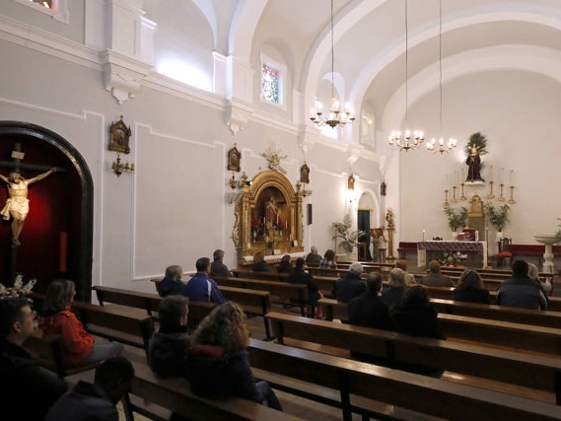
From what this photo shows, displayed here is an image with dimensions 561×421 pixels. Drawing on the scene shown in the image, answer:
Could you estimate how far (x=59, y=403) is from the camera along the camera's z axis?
154cm

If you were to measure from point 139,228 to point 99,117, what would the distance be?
199 centimetres

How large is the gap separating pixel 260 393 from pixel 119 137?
6160 millimetres

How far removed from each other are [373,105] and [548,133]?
5.93 m

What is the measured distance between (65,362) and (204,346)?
6.32ft

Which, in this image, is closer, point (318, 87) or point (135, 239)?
point (135, 239)

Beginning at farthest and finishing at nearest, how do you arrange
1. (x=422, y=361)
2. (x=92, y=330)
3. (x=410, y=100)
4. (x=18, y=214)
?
1. (x=410, y=100)
2. (x=18, y=214)
3. (x=92, y=330)
4. (x=422, y=361)

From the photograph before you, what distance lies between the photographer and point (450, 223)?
14300mm

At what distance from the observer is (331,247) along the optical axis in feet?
41.4

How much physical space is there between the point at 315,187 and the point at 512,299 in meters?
8.18

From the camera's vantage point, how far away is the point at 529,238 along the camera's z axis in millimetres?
13388

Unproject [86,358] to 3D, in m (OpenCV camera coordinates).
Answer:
(-1.59, 1.22, 3.53)

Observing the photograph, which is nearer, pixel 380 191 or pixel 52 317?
pixel 52 317

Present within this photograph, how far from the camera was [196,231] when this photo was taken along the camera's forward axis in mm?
8684

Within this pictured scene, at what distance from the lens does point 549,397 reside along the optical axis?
305cm

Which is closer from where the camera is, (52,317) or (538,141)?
(52,317)

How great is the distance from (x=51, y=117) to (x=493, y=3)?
36.3ft

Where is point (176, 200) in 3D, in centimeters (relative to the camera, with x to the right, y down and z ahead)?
(-202, -19, 830)

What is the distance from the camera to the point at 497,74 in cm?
1409

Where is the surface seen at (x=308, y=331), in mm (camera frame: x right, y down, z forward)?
(248, 1071, 3664)

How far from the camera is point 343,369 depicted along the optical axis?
2.49 metres

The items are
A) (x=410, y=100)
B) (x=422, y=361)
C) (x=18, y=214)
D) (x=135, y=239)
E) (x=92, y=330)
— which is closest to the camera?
(x=422, y=361)

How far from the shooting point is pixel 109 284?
23.3 ft
